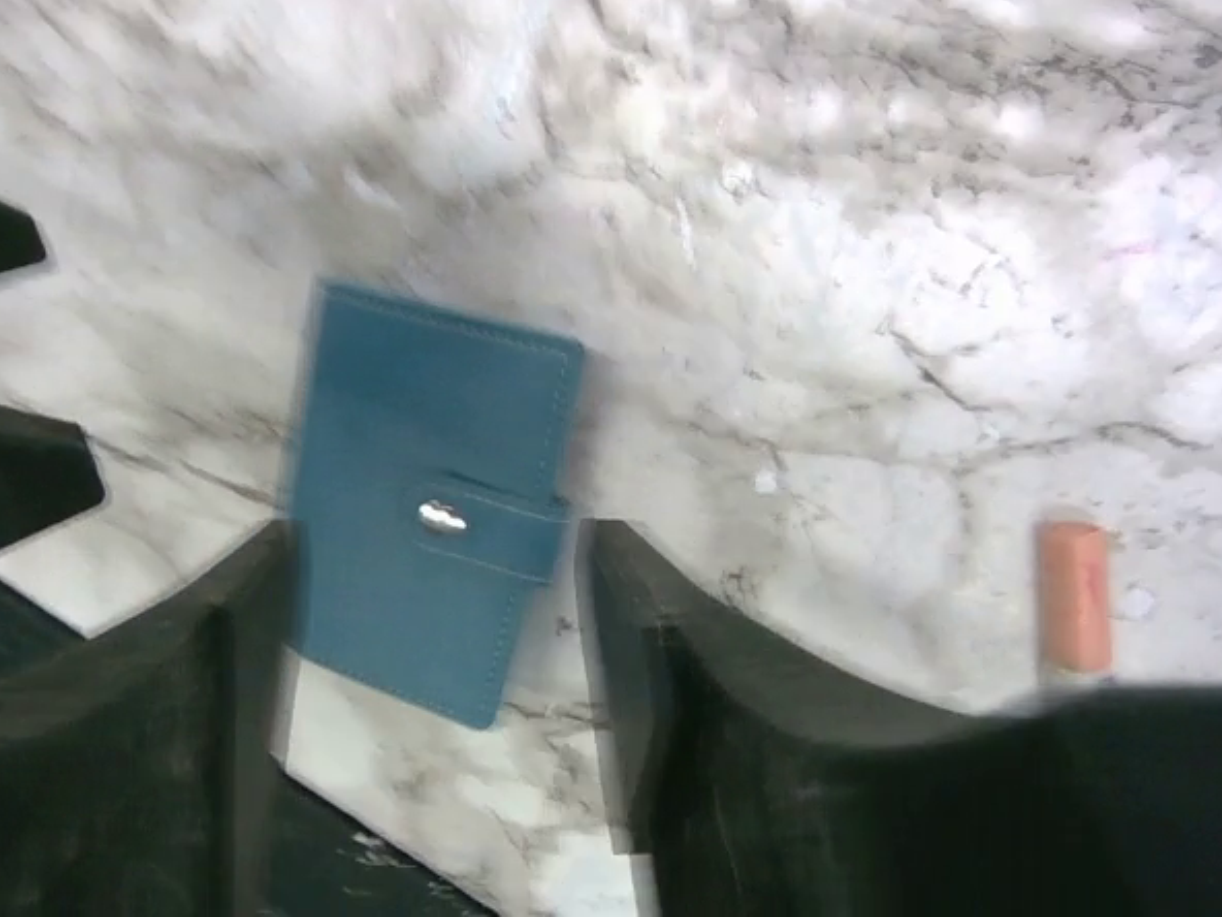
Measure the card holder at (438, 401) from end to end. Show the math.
True size ≈ 10.3 cm
Edges: (396, 695), (459, 314)
Size in pixels = √((459 - 396)² + (695 - 314)²) = 386 px
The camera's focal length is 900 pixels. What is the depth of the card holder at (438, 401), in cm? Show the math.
Distance from the camera = focal length × true size / size in pixels = 900 × 10.3 / 386 = 24.0 cm
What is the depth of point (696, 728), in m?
0.092
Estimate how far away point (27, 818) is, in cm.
6.4
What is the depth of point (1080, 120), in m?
0.187
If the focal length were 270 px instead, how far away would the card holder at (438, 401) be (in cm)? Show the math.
Distance from the camera = focal length × true size / size in pixels = 270 × 10.3 / 386 = 7.2 cm
